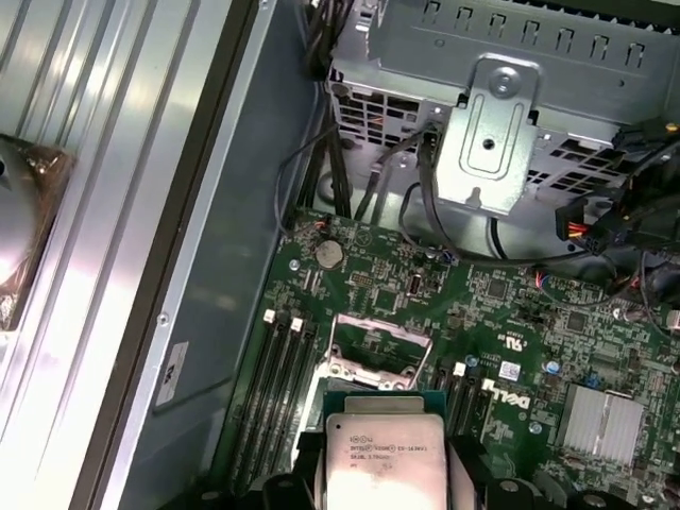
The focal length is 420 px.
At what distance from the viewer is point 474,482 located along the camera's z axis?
11.9 cm

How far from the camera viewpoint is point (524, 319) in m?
0.299

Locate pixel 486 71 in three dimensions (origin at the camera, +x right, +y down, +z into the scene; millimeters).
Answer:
(81, -105, 230)

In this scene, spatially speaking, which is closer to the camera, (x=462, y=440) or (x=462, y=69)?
(x=462, y=440)

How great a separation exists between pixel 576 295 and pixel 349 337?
0.165 meters

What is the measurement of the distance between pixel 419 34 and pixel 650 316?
0.248 meters

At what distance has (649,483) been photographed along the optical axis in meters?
0.286

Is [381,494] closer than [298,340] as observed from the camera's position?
Yes

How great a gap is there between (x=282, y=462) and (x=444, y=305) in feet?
0.533

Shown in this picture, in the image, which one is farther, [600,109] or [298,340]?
[298,340]

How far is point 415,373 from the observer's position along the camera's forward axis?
0.979 ft

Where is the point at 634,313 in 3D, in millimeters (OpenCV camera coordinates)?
(210, 37, 295)

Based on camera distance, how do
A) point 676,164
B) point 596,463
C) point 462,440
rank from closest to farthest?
1. point 462,440
2. point 676,164
3. point 596,463

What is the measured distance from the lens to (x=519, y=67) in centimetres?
23.0

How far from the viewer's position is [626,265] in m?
0.293

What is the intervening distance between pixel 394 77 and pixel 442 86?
0.027 meters

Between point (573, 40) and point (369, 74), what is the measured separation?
0.372ft

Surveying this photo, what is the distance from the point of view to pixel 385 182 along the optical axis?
327 mm

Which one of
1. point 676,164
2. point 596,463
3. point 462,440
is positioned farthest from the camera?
point 596,463

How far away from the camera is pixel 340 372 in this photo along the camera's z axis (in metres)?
0.299

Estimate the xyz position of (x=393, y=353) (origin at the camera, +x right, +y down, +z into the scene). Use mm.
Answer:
(40, 66, 303)

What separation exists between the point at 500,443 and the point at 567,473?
49 millimetres

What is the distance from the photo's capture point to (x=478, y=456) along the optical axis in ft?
0.434
